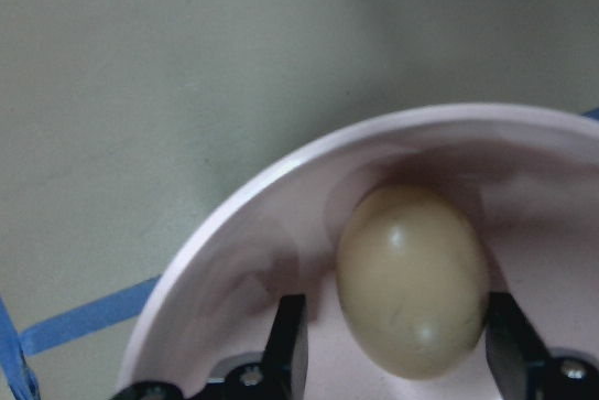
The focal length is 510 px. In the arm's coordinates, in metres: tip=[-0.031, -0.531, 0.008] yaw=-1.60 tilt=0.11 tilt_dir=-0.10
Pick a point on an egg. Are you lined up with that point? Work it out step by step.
Egg: at (413, 281)
Going straight down, the gripper lands at: (394, 324)
Gap right in the image ≈ 0.003 m
Gap up in the image ≈ 0.019 m
Image right, in the arm's axes = (cos(yaw), sin(yaw)) = (cos(-1.60), sin(-1.60)) = (-0.029, -1.000)
Image up, in the arm's axes = (-sin(yaw), cos(yaw)) = (1.000, -0.029)
Move = gap right · image right + gap up · image up = 0.003 · (-0.029, -1.000) + 0.019 · (1.000, -0.029) = (0.019, -0.004) m
Goal = tip + move = (-0.031, -0.531) + (0.019, -0.004) = (-0.012, -0.535) m
Length of the move = √(0.019² + (-0.004)²) = 0.019 m
Lined up (within 0.02 m)? 0.019 < 0.02, so yes
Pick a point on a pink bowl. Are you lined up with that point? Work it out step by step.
Pink bowl: at (595, 206)
Going straight down, the gripper lands at: (394, 324)
Gap right in the image ≈ 0.063 m
Gap up in the image ≈ 0.036 m
Image right, in the arm's axes = (cos(yaw), sin(yaw)) = (cos(-1.60), sin(-1.60)) = (-0.029, -1.000)
Image up, in the arm's axes = (-sin(yaw), cos(yaw)) = (1.000, -0.029)
Move = gap right · image right + gap up · image up = 0.063 · (-0.029, -1.000) + 0.036 · (1.000, -0.029) = (0.034, -0.064) m
Goal = tip + move = (-0.031, -0.531) + (0.034, -0.064) = (0.003, -0.595) m
Length of the move = √(0.034² + (-0.064)²) = 0.072 m
Lined up (within 0.02 m)? 0.072 ≥ 0.02, so no
